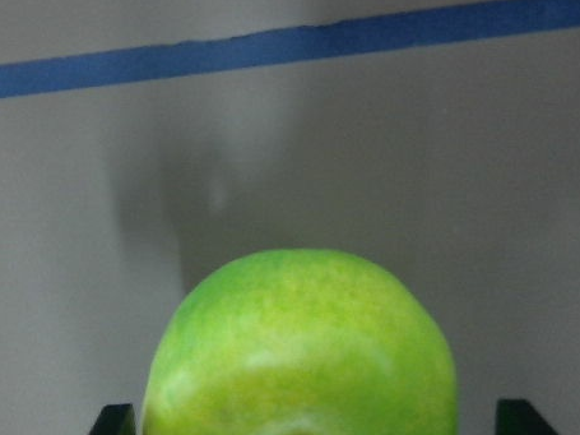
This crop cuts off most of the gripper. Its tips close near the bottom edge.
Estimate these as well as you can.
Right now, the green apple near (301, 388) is 4 cm from the gripper tips.
